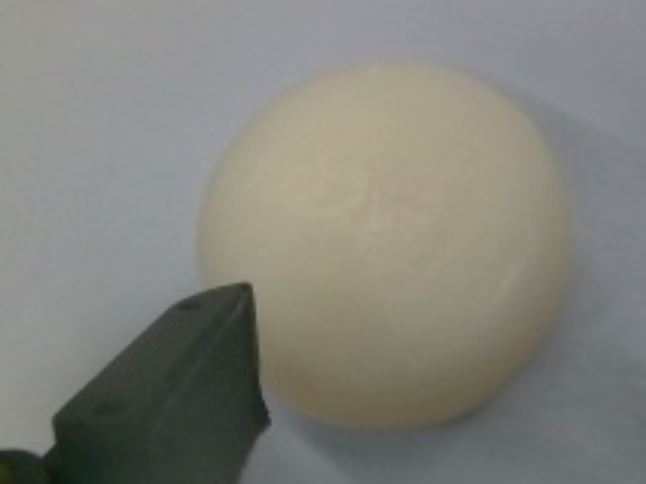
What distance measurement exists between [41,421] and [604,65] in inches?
6.01

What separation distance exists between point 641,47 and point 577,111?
22 millimetres

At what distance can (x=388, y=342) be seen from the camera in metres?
0.13

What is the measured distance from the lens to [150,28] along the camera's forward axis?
0.19 m

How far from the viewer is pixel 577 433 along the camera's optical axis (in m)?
0.12

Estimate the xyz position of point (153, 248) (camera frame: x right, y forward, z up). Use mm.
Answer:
(-39, 167, -2)

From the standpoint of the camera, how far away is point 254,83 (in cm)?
17.5

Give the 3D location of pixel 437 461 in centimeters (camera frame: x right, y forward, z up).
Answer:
(2.3, 13.0, -4.4)

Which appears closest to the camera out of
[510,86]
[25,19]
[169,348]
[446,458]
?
[169,348]

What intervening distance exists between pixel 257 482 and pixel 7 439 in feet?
0.20

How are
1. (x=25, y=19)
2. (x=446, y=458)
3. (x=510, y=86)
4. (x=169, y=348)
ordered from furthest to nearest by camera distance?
(x=25, y=19), (x=510, y=86), (x=446, y=458), (x=169, y=348)

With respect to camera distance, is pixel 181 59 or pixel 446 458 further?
pixel 181 59

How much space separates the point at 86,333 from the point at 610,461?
0.394 feet

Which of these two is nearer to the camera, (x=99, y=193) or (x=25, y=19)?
(x=99, y=193)

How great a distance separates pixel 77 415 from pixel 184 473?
0.042ft

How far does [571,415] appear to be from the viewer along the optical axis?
0.12m

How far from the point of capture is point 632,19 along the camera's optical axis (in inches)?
5.92

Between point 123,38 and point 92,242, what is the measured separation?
58 millimetres

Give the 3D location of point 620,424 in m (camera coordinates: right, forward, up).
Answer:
(0.058, 0.122, -0.036)

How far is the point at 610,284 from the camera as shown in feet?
0.43

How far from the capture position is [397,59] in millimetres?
165

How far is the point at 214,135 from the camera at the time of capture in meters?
0.17

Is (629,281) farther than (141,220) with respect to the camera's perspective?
No
